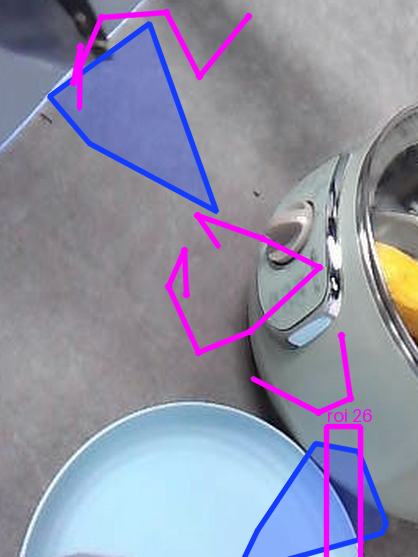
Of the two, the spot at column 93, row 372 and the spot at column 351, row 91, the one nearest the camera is the spot at column 93, row 372.
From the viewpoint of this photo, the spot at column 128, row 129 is 50.1 centimeters away.
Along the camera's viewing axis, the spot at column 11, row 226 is 42.7 centimeters out.
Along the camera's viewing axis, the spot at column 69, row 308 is 42.0 centimeters out.
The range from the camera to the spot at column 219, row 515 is 40.0 centimeters.
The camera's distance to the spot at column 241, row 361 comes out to 45.9 centimeters.
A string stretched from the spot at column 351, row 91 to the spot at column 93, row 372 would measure 37.1 centimeters.
